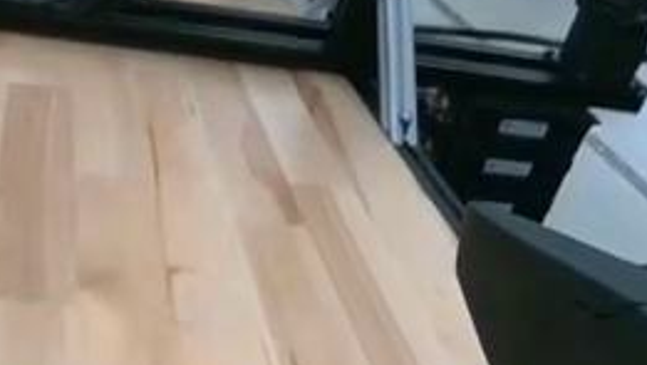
Between the surface at (474, 88) and the surface at (80, 192), the one closer to the camera is the surface at (80, 192).
Looking through the camera, the surface at (177, 65) is about 623 mm away.
Between the surface at (80, 192) and the surface at (474, 88), the distance is 434 mm.
Measured from the camera, the surface at (224, 242) is 448 mm away.
